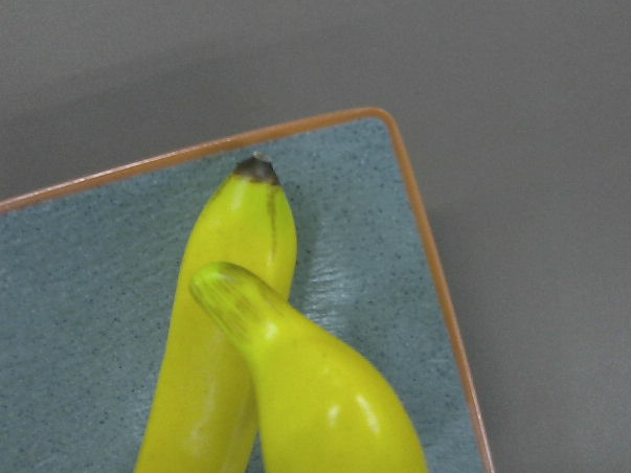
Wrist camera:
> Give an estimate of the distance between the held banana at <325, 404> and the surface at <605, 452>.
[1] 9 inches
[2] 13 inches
[1] 9 inches
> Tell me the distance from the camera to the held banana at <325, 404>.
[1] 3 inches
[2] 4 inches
[2] 4 inches
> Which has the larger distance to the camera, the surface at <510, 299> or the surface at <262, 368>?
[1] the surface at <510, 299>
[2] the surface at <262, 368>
[1] the surface at <510, 299>
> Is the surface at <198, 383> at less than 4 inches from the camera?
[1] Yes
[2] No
[2] No
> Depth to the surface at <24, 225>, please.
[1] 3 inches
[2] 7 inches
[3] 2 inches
[2] 7 inches
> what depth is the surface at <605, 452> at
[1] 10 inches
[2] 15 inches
[1] 10 inches
